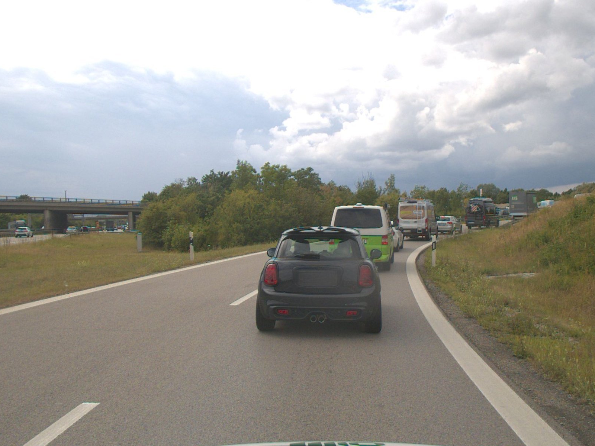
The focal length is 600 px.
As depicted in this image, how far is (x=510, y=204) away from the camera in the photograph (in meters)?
73.2

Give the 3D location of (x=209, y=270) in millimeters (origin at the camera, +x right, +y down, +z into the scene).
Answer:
(-2685, 1380, 18306)

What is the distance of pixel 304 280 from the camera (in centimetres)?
796

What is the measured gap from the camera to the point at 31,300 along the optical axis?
36.7ft

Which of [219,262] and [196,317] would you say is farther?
[219,262]

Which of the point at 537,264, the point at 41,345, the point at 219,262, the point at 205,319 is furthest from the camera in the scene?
the point at 219,262

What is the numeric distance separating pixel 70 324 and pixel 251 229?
37084 millimetres

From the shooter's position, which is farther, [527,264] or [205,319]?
[527,264]

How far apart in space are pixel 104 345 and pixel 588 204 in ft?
74.8

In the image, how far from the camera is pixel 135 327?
8.62 m

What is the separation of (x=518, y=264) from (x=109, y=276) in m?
12.0

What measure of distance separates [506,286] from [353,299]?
7.58 meters

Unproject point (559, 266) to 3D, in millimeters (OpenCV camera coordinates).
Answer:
(6684, 1056, 15235)

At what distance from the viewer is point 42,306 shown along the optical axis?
1045 cm

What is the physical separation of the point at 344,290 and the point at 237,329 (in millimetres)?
1720

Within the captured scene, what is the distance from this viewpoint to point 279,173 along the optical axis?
63.3 metres

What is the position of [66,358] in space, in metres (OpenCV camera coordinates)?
(-2.54, 1.42, 6.63)

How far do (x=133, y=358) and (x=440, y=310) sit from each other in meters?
5.55

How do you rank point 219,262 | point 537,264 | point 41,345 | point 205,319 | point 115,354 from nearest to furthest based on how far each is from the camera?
point 115,354 → point 41,345 → point 205,319 → point 537,264 → point 219,262

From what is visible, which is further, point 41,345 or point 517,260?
point 517,260

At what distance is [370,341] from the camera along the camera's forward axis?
7.66m

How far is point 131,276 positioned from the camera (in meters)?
16.2

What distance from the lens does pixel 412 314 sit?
976 centimetres
